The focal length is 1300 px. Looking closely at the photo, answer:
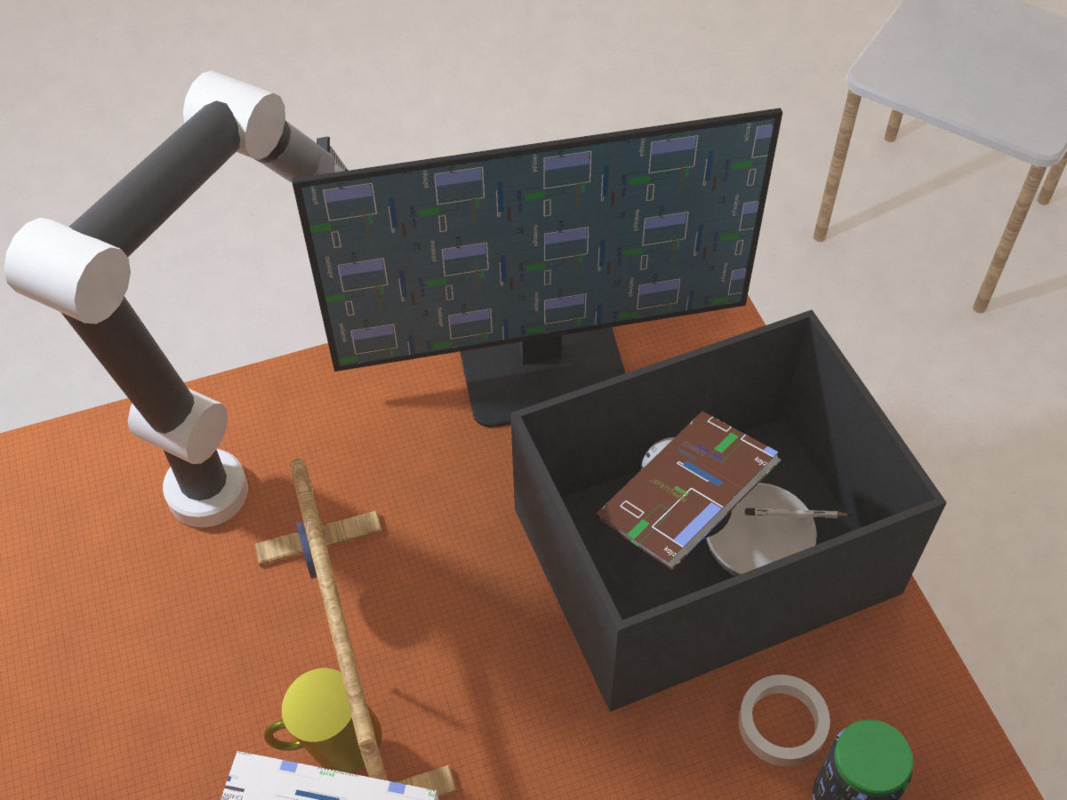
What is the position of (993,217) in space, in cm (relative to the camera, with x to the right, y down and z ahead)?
(104.6, -41.5, 296.3)

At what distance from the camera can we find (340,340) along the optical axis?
1.686 metres

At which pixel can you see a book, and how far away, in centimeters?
[687, 489], 147.7 centimeters

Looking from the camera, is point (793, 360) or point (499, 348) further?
point (499, 348)

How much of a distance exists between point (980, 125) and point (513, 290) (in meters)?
1.246

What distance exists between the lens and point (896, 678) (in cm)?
155.7

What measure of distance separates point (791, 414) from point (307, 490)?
65.9cm

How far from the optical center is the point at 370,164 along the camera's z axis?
121.26 inches

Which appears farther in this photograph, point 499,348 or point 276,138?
point 499,348

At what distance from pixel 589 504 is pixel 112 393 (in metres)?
1.385

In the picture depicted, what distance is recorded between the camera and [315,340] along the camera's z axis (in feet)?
9.103

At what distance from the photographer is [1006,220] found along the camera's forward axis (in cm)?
295.6

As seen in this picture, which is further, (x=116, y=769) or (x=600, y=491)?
(x=600, y=491)

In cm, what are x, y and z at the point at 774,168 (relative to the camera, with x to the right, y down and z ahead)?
(56.7, -54.4, 306.0)

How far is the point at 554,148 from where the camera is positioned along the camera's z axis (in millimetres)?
1486

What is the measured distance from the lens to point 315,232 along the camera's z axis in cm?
152.0

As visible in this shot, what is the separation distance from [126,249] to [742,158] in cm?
71.7

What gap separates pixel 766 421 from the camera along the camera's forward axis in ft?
5.792
